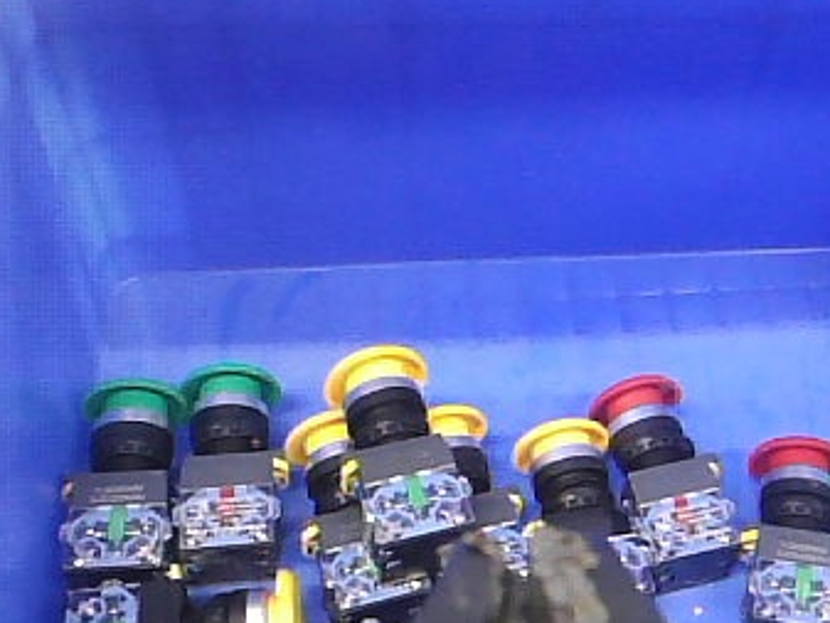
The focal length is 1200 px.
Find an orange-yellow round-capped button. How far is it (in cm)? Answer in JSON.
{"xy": [365, 363], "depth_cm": 43.4}
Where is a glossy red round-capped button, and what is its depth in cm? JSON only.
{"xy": [794, 449], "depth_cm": 45.2}
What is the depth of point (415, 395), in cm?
42.9
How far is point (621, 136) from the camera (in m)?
0.493
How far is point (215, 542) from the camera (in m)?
0.414
